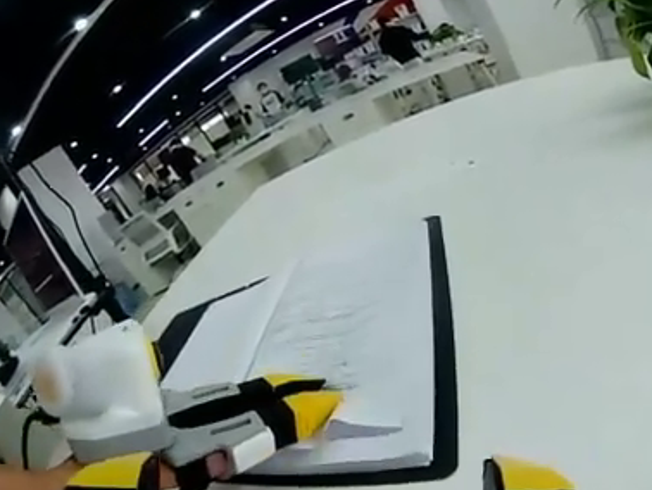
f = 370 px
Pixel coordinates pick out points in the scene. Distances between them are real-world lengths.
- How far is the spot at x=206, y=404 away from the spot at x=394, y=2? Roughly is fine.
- about 282 in
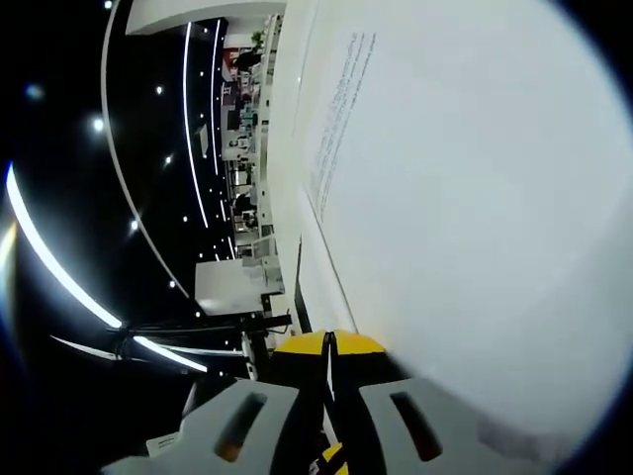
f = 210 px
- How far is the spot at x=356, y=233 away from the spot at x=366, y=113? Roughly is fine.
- about 2 in
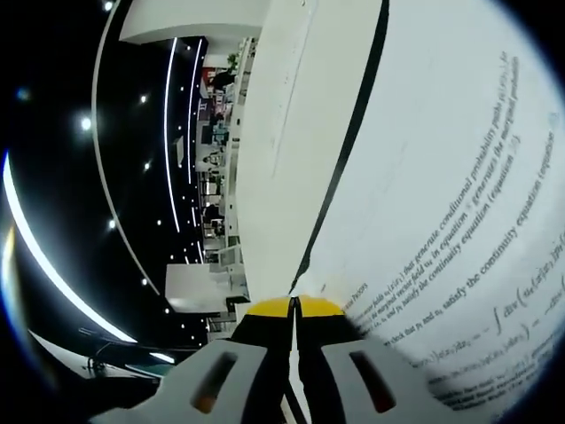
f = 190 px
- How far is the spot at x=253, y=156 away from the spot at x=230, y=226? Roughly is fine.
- about 97 in
